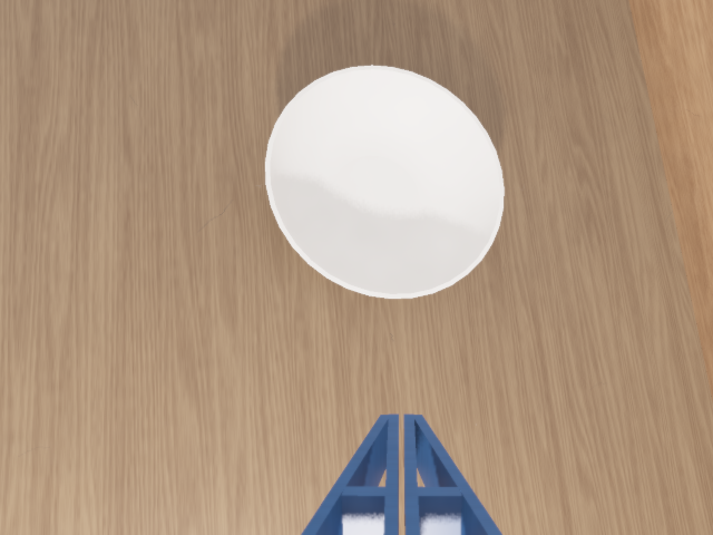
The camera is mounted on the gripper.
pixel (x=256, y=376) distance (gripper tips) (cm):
27.1
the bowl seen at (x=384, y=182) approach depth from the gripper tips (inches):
12.5
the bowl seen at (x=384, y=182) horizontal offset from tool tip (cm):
1.2 left
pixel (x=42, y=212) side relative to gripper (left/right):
left
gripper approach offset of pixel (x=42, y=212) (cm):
24.6
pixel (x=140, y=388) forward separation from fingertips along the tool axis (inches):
8.0
